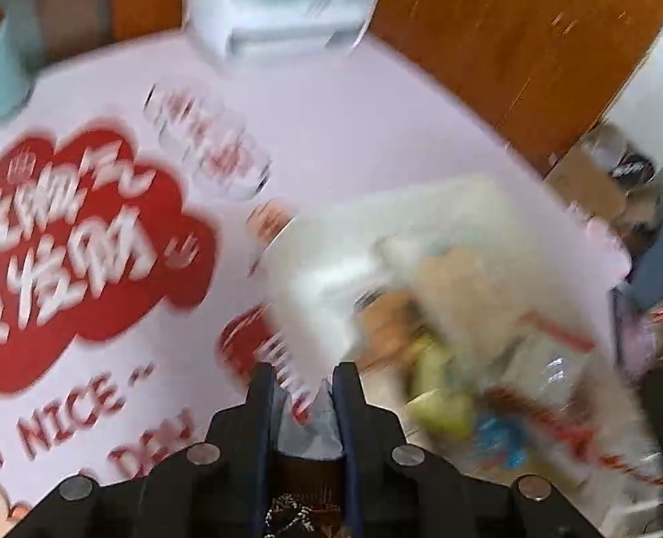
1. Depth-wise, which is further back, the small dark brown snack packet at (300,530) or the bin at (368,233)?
bin
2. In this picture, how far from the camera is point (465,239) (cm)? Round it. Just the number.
43
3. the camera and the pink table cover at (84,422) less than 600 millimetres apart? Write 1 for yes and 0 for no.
1
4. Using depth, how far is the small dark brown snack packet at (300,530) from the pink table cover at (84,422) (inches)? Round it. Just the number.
10
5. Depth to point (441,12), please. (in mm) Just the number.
1705
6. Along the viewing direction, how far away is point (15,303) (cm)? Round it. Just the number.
28
